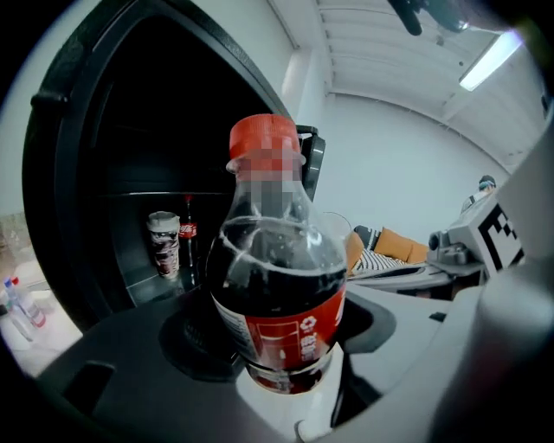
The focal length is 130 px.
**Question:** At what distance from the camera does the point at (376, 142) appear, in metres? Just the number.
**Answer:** 1.485

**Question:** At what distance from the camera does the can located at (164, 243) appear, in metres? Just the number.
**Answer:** 0.266

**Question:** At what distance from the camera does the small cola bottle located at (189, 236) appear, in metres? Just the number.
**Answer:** 0.345

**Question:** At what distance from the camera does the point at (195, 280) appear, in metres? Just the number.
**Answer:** 0.372

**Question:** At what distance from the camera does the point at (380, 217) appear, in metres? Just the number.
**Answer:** 1.657

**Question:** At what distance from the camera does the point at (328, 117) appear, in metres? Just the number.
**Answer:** 1.657

